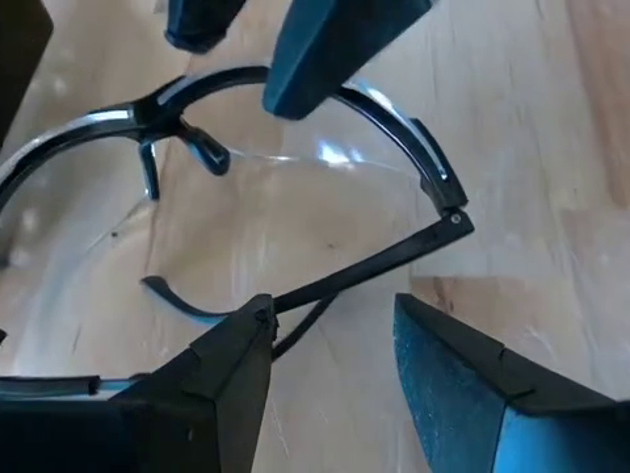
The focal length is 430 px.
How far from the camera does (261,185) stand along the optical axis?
5.88 inches

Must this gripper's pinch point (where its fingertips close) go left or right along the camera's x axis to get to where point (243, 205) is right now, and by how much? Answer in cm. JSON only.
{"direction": "left", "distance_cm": 3.1}

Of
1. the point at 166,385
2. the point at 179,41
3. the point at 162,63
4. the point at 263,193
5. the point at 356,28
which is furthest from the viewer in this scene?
the point at 162,63

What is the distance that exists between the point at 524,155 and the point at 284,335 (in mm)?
93

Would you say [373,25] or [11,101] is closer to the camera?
[373,25]

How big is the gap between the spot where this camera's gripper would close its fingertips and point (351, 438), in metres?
0.03

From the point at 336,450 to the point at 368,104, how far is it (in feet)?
0.29

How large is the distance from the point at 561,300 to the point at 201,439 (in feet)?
0.34

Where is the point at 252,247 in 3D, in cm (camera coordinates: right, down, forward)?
(-2.1, 0.4, 14.0)

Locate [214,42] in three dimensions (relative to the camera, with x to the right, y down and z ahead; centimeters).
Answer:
(-2.6, -5.1, 11.1)

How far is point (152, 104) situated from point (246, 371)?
0.08m

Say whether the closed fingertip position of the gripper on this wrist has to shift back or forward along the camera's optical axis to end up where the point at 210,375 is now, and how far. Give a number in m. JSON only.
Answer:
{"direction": "back", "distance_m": 0.046}

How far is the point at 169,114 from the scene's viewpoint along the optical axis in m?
0.12

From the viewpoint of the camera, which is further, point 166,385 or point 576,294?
point 576,294

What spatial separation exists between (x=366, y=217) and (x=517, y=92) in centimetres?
6.7

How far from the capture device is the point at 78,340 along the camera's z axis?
0.14 metres

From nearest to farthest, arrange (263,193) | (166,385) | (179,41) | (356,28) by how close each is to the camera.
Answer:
(166,385)
(356,28)
(179,41)
(263,193)

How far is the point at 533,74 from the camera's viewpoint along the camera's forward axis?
0.15 m

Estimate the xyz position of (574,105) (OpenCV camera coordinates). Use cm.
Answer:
(8.3, -4.2, 13.9)

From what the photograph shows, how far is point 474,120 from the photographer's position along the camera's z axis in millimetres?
144

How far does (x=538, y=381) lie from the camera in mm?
64

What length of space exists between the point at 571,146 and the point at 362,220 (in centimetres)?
6.8

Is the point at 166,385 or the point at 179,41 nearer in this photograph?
the point at 166,385

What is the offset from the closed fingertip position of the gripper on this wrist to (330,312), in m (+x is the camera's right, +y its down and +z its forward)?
(-0.002, 0.002, 0.016)

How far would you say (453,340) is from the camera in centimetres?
7.9

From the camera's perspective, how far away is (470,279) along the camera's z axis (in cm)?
12.2

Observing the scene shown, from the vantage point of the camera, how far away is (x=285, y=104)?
0.09 m
